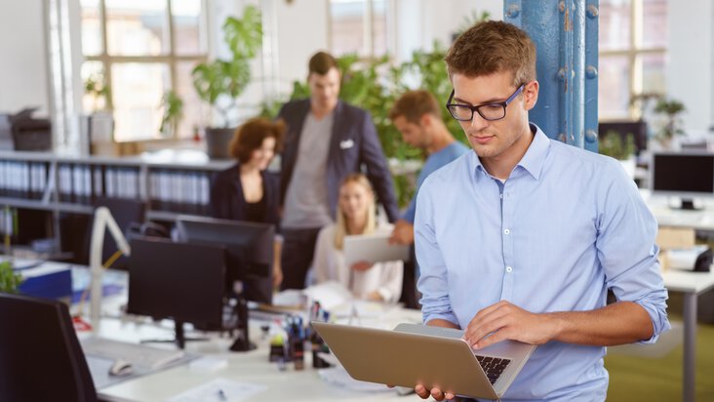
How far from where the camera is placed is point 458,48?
1.69 metres

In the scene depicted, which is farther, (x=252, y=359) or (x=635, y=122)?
(x=635, y=122)

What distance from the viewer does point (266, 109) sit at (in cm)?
656

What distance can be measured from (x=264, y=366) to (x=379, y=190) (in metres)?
1.81

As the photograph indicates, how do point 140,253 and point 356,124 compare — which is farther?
point 356,124

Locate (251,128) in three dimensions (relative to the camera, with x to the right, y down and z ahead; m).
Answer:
(-0.51, -0.35, 4.29)

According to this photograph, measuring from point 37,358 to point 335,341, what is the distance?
3.82 feet

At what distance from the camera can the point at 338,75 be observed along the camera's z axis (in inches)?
176

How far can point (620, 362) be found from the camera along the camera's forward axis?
520 cm

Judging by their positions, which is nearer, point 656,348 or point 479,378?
point 479,378

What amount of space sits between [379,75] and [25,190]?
292cm

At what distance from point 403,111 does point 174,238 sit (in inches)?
51.3

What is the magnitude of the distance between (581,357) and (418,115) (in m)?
2.30

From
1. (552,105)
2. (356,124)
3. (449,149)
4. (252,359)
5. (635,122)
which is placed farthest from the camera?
(635,122)

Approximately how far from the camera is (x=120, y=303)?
399 centimetres

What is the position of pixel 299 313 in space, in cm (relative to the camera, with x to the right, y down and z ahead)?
(-23, 45, 358)

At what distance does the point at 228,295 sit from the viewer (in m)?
3.44

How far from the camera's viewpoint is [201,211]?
239 inches

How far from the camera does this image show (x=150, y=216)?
6.35 meters

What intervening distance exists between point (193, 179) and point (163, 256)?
2.90 meters

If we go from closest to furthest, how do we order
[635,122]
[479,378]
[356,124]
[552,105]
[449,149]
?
[479,378] < [552,105] < [449,149] < [356,124] < [635,122]

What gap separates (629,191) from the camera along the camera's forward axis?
1.69 meters

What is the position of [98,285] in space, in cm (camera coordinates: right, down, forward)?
(-108, 35, 370)
